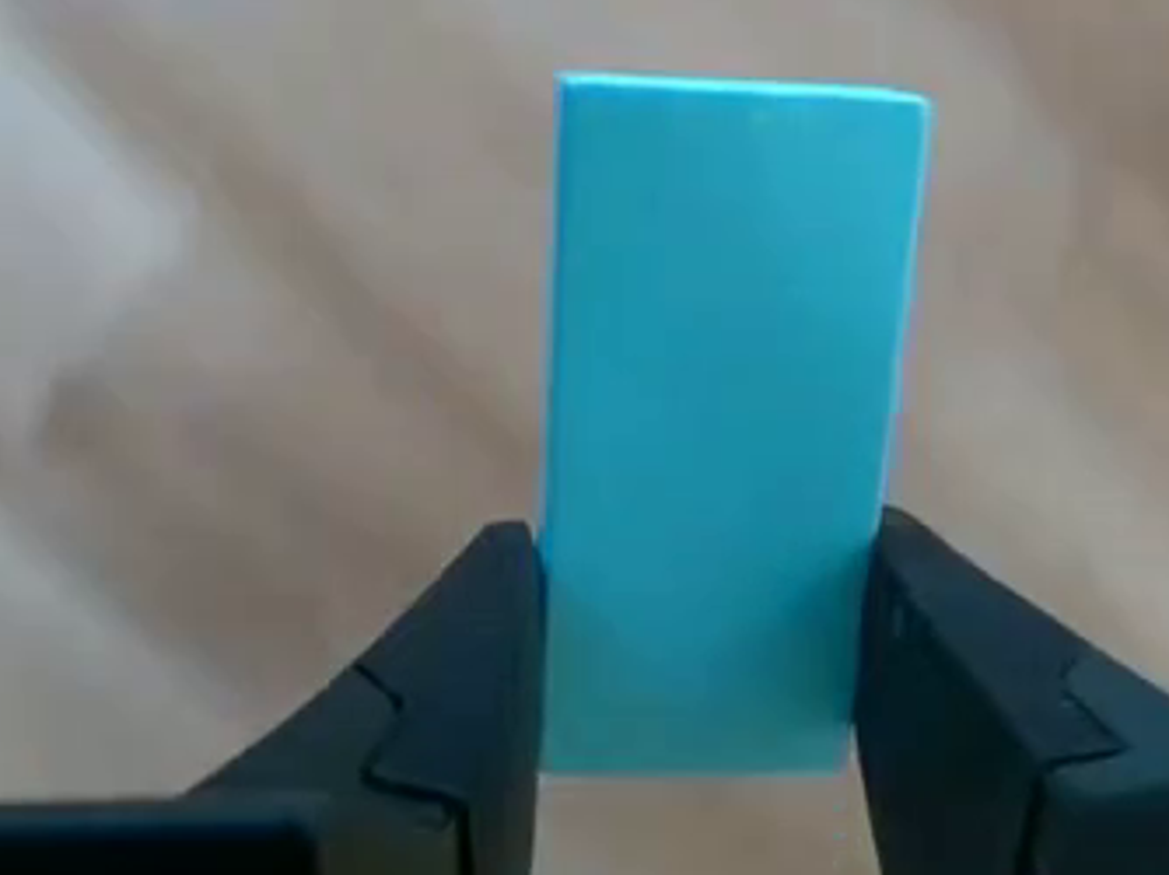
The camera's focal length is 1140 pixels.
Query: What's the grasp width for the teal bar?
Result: 2.9 centimetres.
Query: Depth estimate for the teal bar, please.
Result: 9.0 centimetres.
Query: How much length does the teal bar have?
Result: 5.9 centimetres.
